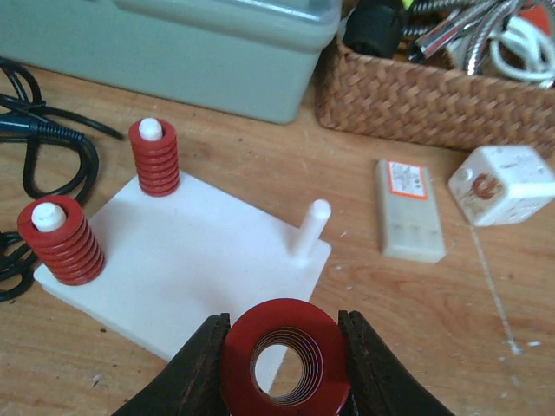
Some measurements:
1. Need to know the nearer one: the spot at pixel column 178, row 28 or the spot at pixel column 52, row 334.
The spot at pixel column 52, row 334.
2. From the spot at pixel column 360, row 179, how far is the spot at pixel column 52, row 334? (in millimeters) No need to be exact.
265 mm.
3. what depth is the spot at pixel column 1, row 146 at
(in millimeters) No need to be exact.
271 mm.
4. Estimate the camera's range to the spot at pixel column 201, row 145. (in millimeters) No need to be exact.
312 mm.
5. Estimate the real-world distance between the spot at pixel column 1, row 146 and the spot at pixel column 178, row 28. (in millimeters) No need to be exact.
173 mm.
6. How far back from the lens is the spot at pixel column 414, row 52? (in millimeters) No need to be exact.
311 mm.
